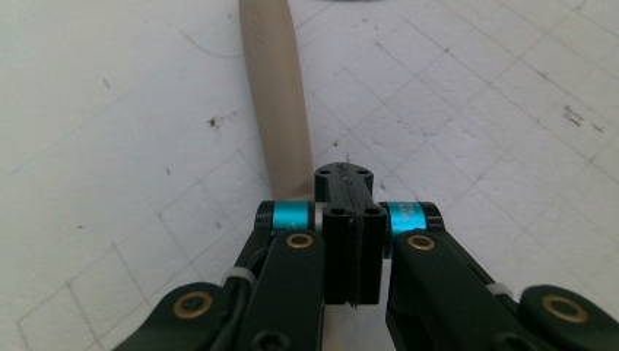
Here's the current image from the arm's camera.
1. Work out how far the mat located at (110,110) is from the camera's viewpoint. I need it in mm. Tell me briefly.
Maybe 141 millimeters.
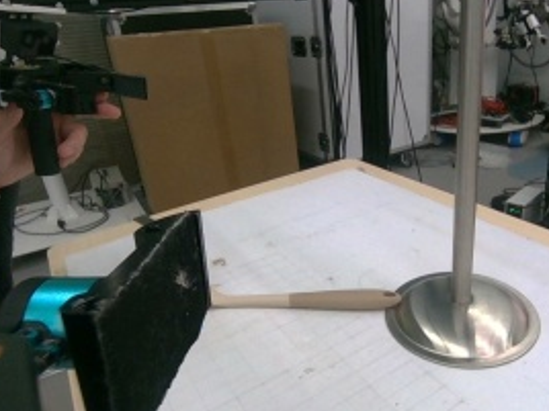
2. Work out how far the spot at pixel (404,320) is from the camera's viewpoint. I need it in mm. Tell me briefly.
Maybe 421 millimeters.
